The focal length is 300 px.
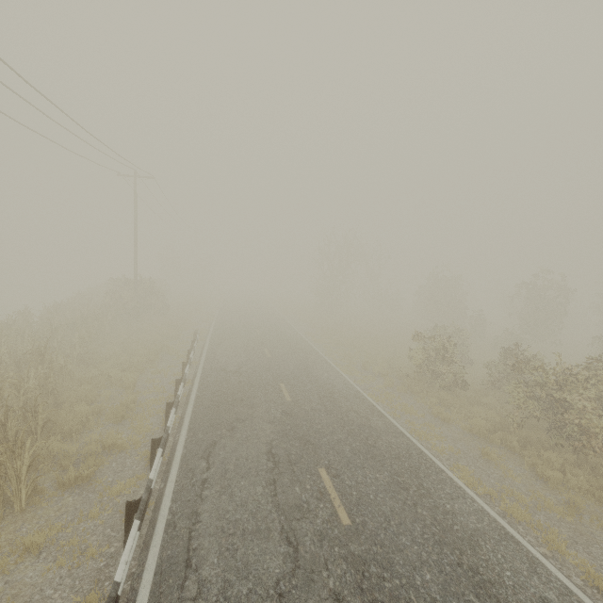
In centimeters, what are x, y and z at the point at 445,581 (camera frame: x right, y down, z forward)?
(246, 480, 516)

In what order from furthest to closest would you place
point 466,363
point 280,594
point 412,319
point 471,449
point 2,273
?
point 2,273, point 412,319, point 466,363, point 471,449, point 280,594

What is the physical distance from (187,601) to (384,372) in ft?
44.5

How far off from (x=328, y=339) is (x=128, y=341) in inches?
549

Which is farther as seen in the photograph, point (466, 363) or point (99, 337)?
point (466, 363)

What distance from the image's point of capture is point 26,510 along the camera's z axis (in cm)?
614

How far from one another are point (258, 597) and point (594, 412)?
11644mm

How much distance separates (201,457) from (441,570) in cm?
582

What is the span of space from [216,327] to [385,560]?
21.3 metres

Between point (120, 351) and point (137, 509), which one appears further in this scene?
point (120, 351)

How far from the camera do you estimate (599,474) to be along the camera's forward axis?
30.0 ft

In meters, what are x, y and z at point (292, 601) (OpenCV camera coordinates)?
(-0.14, 4.61, 4.63)

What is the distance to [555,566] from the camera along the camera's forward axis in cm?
585

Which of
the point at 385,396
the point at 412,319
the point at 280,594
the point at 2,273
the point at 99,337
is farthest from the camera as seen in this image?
the point at 2,273

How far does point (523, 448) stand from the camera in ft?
35.0

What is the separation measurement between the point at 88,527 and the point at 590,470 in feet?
44.4

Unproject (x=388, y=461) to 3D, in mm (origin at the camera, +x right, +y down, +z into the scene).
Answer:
(2459, 4506, 8508)

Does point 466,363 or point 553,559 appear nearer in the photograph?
point 553,559

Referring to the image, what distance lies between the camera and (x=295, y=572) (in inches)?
200

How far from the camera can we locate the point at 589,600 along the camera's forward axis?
17.0 ft
